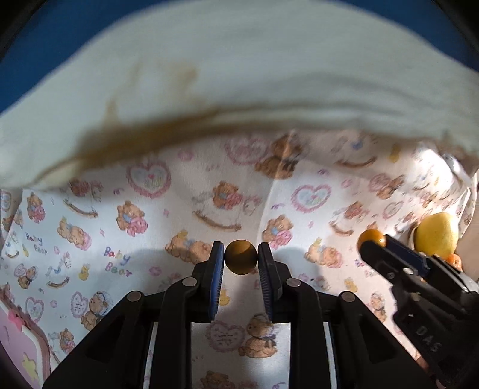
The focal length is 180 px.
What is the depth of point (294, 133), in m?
0.11
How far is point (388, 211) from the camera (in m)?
0.17
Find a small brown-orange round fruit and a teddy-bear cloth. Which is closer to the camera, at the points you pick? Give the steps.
Small brown-orange round fruit: at (241, 257), depth ≈ 11.7 cm
Teddy-bear cloth: at (149, 227), depth ≈ 14.6 cm
Comparison: 11.7 < 14.6
Closer to the camera: small brown-orange round fruit
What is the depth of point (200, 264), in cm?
9.8
